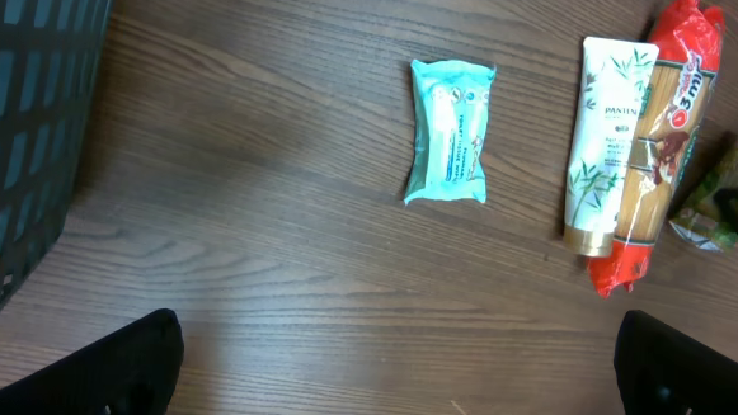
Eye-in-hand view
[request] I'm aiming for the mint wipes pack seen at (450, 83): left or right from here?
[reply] right
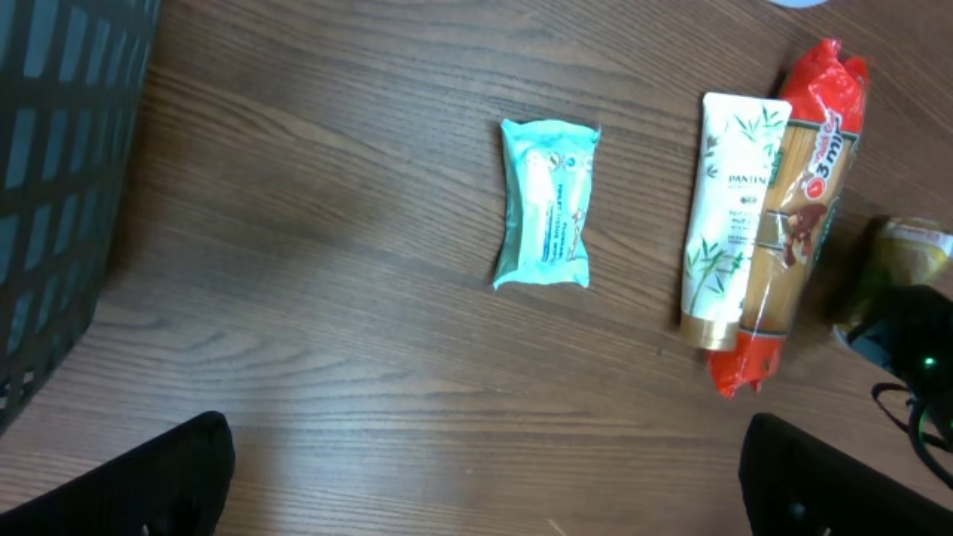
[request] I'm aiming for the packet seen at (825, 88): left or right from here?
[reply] right
